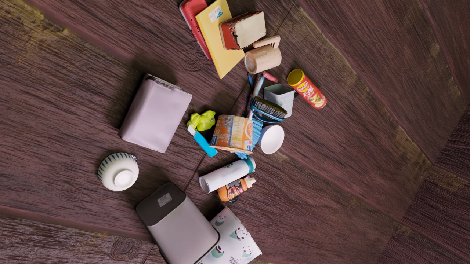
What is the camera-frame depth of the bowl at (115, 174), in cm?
100.0
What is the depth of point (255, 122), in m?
1.204
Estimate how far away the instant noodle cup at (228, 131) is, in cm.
115.1
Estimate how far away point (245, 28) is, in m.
1.006
